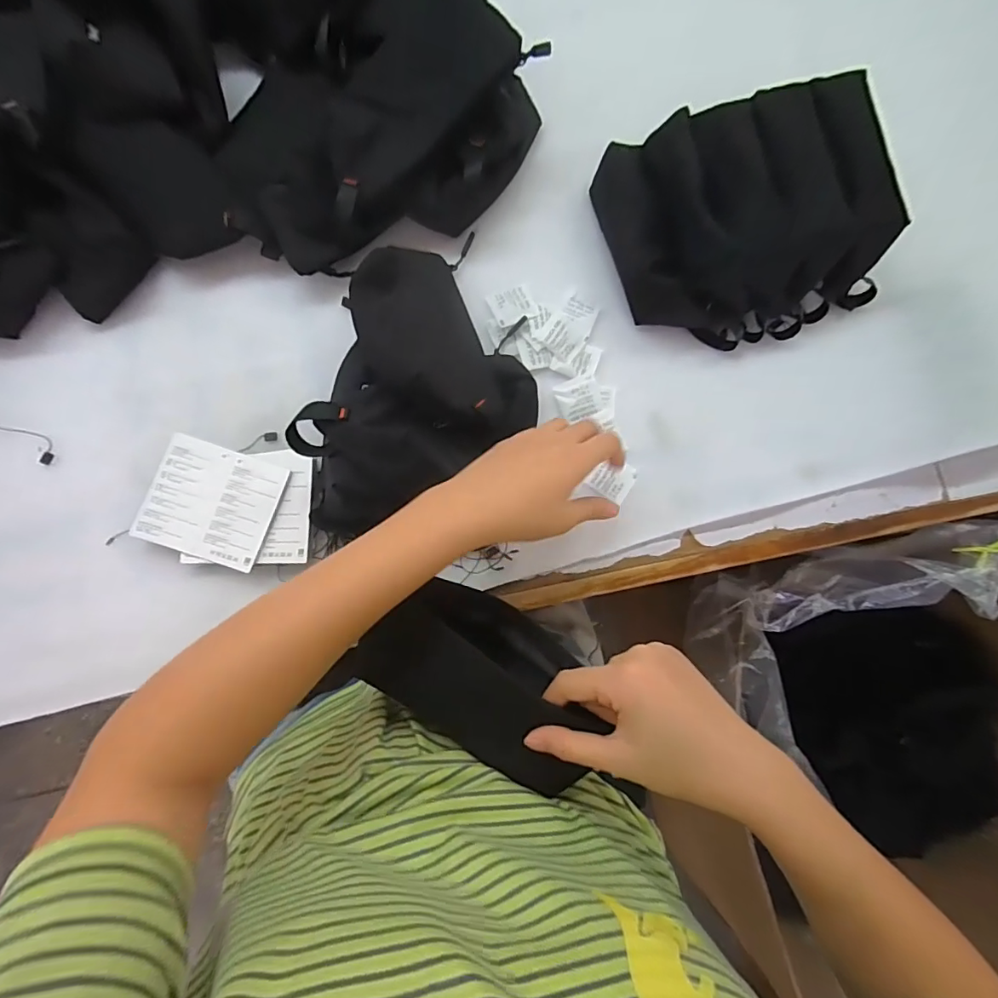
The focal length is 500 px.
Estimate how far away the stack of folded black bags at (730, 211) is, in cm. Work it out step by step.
Edges: (611, 259), (895, 172)
Actual size ≈ 27.2 cm
Size in pixels = √((895 - 611)² + (259 - 172)²) = 297 px
Depth = focal length · actual size / size in pixels = 500 · 27.2 / 297 = 45.8 cm
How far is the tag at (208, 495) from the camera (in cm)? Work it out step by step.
Edges: (152, 481), (270, 525)
Actual size ≈ 10.3 cm
Size in pixels = √((270 - 152)² + (525 - 481)²) = 126 px
Depth = focal length · actual size / size in pixels = 500 · 10.3 / 126 = 40.9 cm
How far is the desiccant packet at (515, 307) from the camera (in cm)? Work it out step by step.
Edges: (491, 315), (533, 299)
Actual size ≈ 4.2 cm
Size in pixels = √((533 - 491)² + (315 - 299)²) = 45 px
Depth = focal length · actual size / size in pixels = 500 · 4.2 / 45 = 46.7 cm
